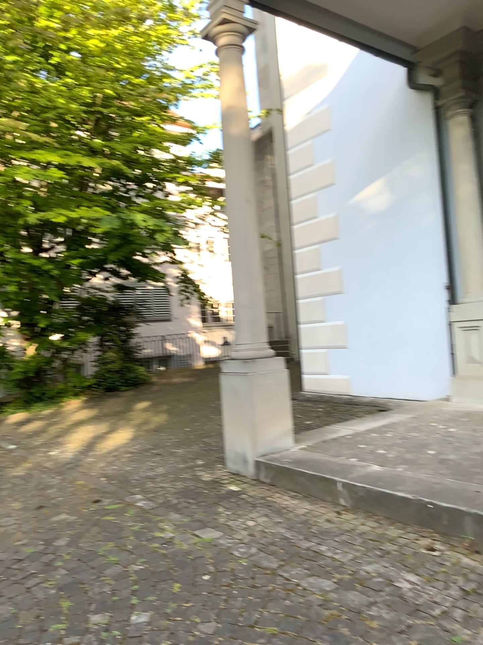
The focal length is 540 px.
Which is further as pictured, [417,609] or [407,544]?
[407,544]

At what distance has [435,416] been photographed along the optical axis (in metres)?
4.98

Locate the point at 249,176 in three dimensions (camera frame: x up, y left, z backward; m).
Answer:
(1.16, -0.07, -4.48)

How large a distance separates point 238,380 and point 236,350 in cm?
27

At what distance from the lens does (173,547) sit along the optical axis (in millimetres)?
2982

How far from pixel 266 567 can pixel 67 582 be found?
39.8 inches

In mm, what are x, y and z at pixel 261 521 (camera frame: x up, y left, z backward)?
(-1245, -128, -3238)

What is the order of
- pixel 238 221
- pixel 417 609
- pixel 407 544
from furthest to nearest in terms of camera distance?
pixel 238 221, pixel 407 544, pixel 417 609

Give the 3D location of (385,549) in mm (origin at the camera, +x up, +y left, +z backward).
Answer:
(-1182, -731, -2709)

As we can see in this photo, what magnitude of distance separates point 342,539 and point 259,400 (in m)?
1.55

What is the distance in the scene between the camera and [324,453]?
4059 mm

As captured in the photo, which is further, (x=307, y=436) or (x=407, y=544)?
(x=307, y=436)

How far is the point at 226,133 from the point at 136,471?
9.77 feet

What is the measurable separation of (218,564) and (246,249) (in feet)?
8.22

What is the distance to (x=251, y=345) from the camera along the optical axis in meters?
4.40

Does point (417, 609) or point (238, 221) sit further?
point (238, 221)

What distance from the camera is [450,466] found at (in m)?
3.53

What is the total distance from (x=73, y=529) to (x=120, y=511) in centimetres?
34

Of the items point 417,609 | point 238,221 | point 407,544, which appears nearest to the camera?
point 417,609

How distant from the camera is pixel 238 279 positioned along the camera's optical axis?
4.47m

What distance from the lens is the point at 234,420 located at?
430cm

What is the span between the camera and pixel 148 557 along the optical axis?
9.47 ft

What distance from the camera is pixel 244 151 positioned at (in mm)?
4449
